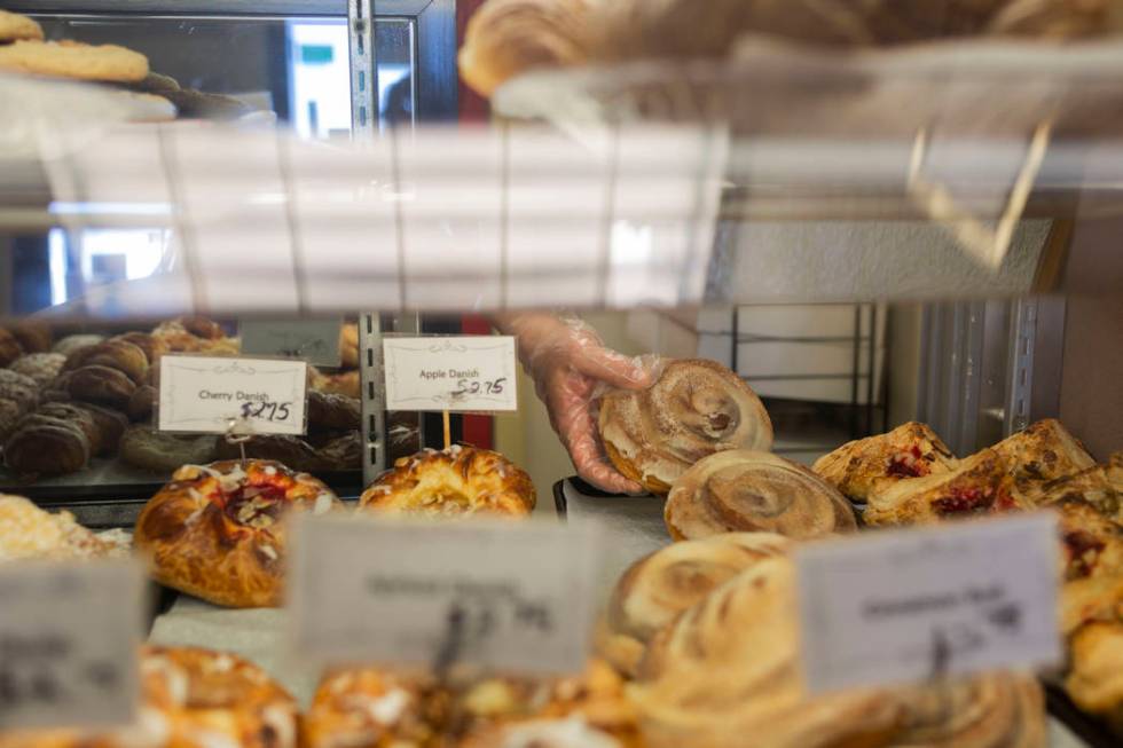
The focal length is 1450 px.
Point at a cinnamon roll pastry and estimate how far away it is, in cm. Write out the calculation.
Pixel: (673, 588)
Endpoints: (597, 643), (769, 533)
Apparent size = sqrt((769 - 597)**2 + (643 - 533)**2) = 204 px
Actual size ~ 8.8 cm
Distance = focal length * actual size / apparent size = 1450 * 8.8 / 204 = 62.5 cm
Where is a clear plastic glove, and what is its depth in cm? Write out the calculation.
Pixel: (576, 385)
Endpoints: (544, 314), (625, 493)
Apparent size = sqrt((625 - 544)**2 + (493 - 314)**2) = 196 px
Actual size ~ 11.9 cm
Distance = focal length * actual size / apparent size = 1450 * 11.9 / 196 = 88.0 cm
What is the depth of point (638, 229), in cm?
57.9
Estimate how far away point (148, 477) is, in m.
0.864
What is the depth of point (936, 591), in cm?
50.5
